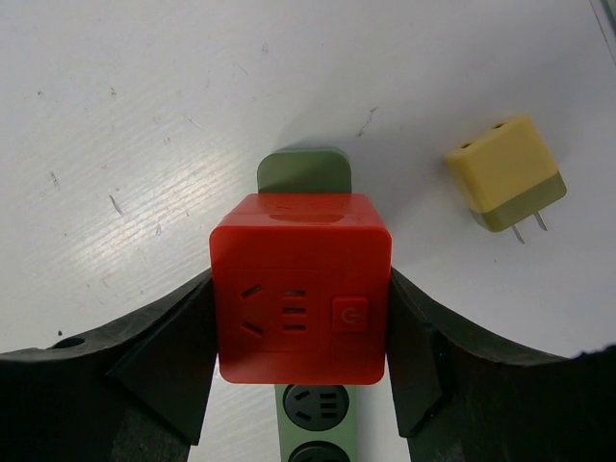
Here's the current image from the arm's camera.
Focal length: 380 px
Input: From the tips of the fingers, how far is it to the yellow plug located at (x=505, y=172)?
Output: approximately 10.9cm
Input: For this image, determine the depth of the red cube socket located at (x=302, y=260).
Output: approximately 11.5cm
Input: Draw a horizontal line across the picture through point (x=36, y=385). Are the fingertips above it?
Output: yes
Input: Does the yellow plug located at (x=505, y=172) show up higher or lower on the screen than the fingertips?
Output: higher
